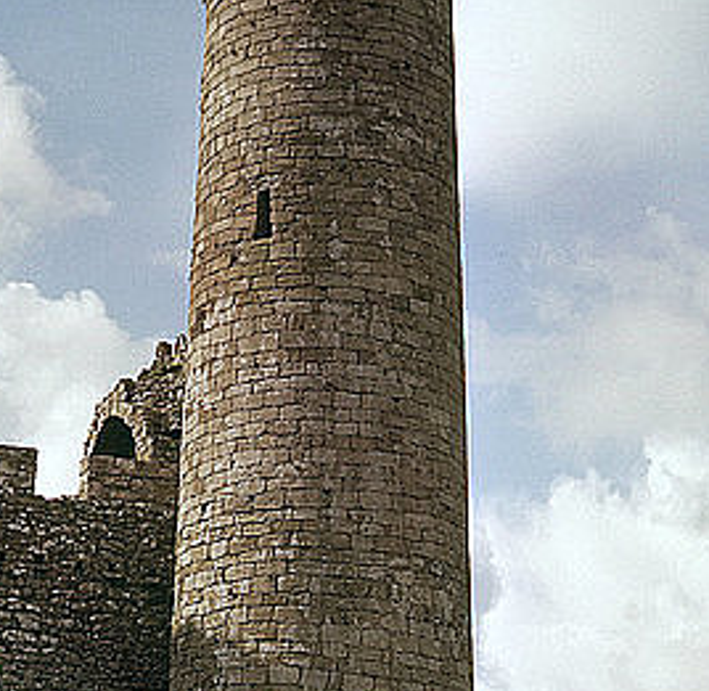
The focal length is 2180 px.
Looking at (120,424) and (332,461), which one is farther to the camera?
(120,424)

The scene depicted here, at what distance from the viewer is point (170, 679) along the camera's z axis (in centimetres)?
1950

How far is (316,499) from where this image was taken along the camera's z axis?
18.8 metres

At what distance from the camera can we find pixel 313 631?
60.4ft

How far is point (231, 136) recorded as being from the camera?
20.3 m

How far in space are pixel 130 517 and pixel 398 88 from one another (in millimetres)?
4895

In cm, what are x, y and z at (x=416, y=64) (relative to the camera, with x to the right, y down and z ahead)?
(58, -262, 2051)

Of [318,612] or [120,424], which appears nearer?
[318,612]

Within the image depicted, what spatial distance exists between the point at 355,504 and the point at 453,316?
2.33 metres

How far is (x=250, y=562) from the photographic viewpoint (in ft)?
61.8

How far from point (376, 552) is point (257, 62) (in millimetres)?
4809

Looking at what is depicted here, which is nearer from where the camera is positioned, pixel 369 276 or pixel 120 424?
pixel 369 276

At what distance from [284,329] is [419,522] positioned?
81.8 inches

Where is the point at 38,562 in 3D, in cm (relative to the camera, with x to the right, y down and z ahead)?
(-300, 206, 2053)

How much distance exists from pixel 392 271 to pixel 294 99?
1.86 m

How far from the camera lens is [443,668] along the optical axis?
18.9m

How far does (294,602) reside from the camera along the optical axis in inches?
729

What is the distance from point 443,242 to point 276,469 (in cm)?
285

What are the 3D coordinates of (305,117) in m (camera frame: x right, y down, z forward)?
(-0.45, -2.08, 19.94)

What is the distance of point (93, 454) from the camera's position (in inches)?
932

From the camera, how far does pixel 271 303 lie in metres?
19.5
